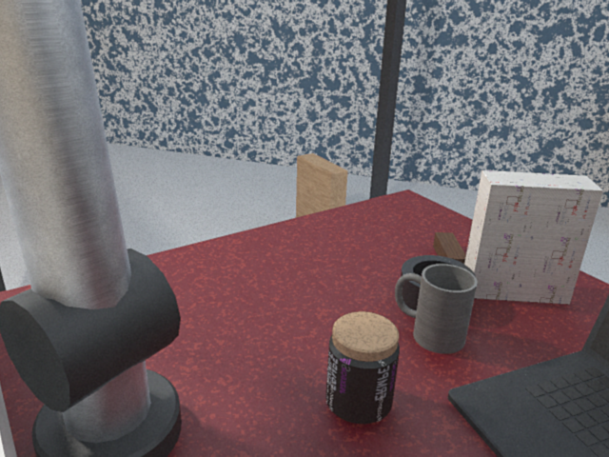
<question>So how far away from us is the box located at (530, 234) in this picture? Answer in millimetres. Return JSON.</question>
<answer>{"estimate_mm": 775}</answer>
<question>In this picture, how far from the camera is the jar located at (362, 367)? Answer in millimetres. Return JSON.</question>
<answer>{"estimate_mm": 553}</answer>
<question>Which is farther from the spot the photo was taken from, the block located at (448, 247) or the mug located at (441, 307)? Return JSON.</question>
<answer>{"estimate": "block"}</answer>
<question>Tell me which of pixel (126, 403) and pixel (516, 397) is more distant from the lens. Return JSON.</question>
<answer>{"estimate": "pixel (516, 397)"}</answer>
<question>300 millimeters: is pixel (497, 256) farther than that from the camera? Return JSON.</question>
<answer>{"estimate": true}</answer>
<question>farther from camera: pixel (76, 284) or pixel (354, 331)? Return JSON.</question>
<answer>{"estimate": "pixel (354, 331)"}</answer>
<question>Tell me how far into the scene pixel (94, 439) sits, measured from the camera. Answer in millimetres. Return JSON.</question>
<answer>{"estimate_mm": 517}</answer>
